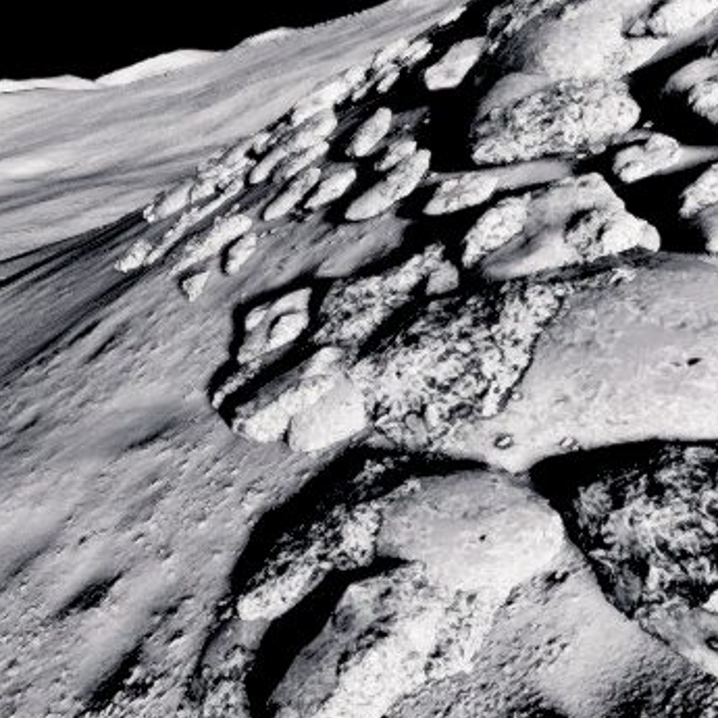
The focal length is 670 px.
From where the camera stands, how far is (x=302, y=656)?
345 cm

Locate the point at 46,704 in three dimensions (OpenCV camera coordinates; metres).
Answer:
(-2.20, 2.42, 4.23)

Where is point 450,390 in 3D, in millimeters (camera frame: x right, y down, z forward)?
(612, 242, 4608)

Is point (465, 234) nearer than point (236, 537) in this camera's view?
No

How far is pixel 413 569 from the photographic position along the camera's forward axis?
365 centimetres

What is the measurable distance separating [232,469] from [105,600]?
1.46 m

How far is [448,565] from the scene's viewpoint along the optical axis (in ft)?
11.9

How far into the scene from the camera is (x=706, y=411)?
3.64 m

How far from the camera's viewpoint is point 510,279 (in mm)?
5149

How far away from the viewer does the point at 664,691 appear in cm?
289

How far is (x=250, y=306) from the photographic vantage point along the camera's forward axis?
7893 millimetres

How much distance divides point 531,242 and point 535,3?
459 cm

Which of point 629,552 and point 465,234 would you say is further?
point 465,234

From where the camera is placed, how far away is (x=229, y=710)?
3532 millimetres

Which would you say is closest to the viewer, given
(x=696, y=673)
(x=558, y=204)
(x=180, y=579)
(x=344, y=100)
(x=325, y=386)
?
(x=696, y=673)

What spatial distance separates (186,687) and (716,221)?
4.61m

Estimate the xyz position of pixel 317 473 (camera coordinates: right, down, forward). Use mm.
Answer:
(-320, 883, 4936)

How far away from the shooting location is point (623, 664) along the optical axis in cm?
304

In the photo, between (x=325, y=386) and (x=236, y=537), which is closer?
(x=236, y=537)

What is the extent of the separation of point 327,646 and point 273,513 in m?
1.52

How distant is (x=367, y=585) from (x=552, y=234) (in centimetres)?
310

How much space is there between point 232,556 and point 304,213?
18.8 ft

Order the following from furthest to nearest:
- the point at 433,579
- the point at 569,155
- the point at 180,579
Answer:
the point at 569,155
the point at 180,579
the point at 433,579
